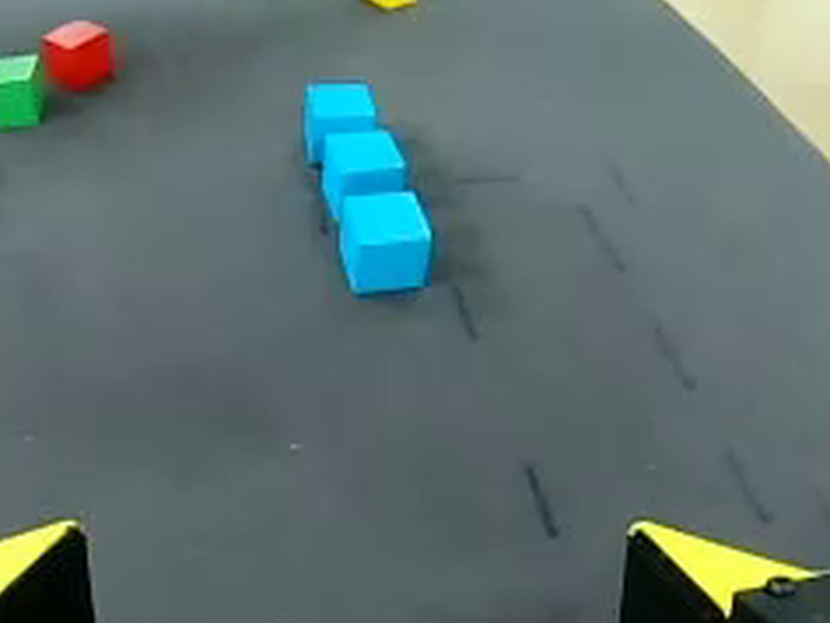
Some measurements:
To slide the green cube located at 15,89 away from the centre of the photo, which side of it should I push, left or right?
right

If the photo were read like a map with north at the top, which of the small blue cube located at 379,229 or the green cube located at 15,89 would be further north?
the green cube

Which direction, left or right, would a camera pan that heads toward the green cube located at 15,89?
left

Suppose the image is a map with north at the bottom. Is the green cube located at 15,89 north of the small blue cube located at 379,229?
no

